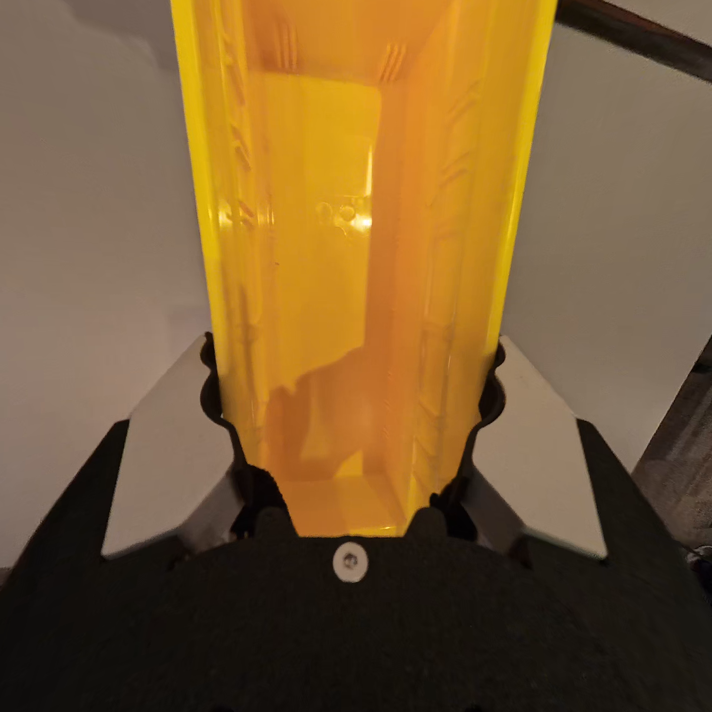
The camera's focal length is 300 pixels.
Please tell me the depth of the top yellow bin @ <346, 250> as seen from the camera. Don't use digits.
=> twenty centimetres
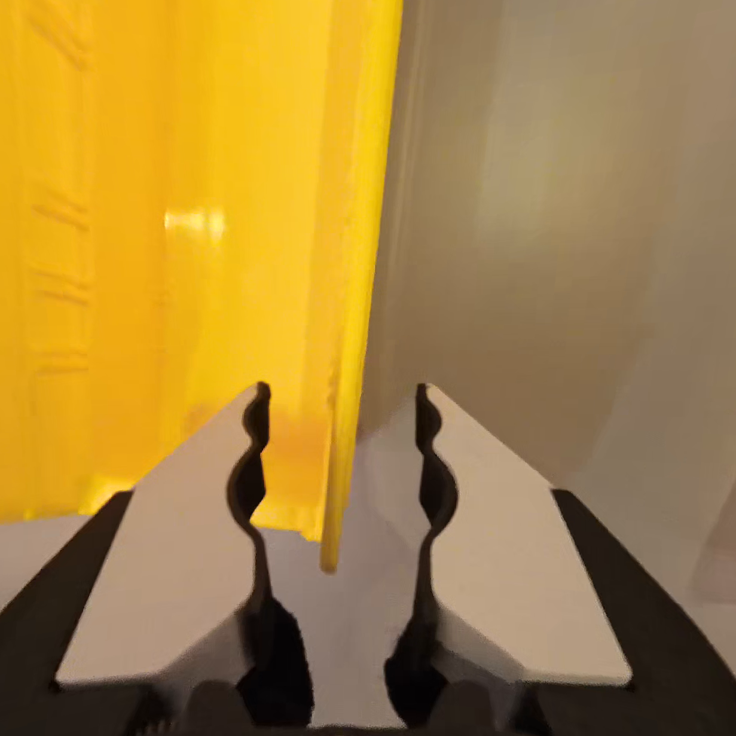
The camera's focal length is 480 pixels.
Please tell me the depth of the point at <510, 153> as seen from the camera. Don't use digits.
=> twenty-five centimetres
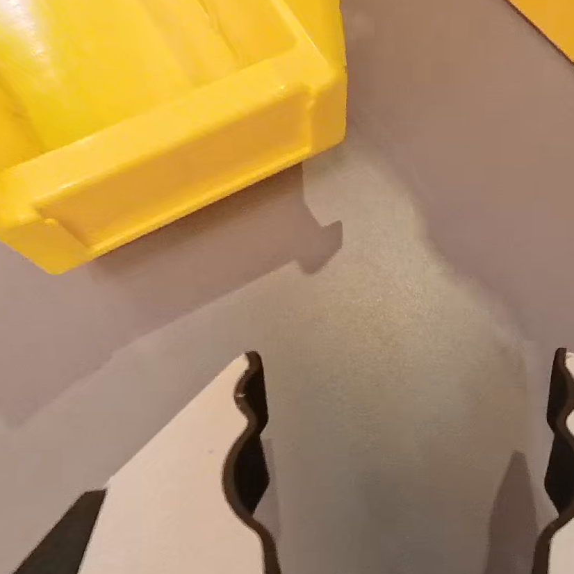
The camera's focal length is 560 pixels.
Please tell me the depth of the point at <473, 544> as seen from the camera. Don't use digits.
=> fifteen centimetres
